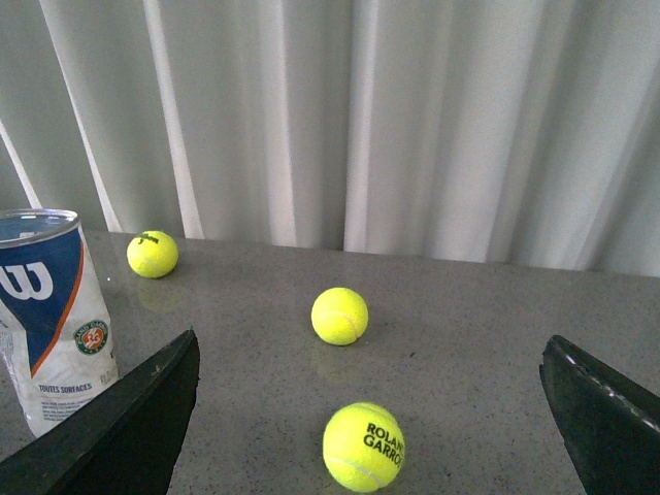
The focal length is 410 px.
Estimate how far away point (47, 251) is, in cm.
27.1
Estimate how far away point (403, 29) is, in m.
0.515
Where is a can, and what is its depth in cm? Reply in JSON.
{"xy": [52, 316], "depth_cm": 28.9}
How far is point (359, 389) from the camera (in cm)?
43.4
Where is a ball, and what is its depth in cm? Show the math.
Position in the image: (364, 444)
Edge pixels: (323, 447), (405, 447)
Apparent span = 405 - 323 = 82 px
Actual span ~ 6.5 cm
Distance = focal length * actual span / apparent span = 410 * 6.5 / 82 = 32.5 cm
